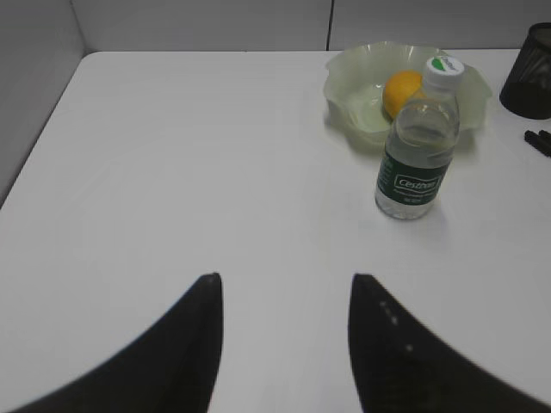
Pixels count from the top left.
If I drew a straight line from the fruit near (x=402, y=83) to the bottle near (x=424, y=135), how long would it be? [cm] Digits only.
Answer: 19.3
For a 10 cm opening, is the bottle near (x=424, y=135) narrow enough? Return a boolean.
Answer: true
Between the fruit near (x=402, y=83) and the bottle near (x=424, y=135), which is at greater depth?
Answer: fruit
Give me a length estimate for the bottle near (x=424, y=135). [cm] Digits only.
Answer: 17.1
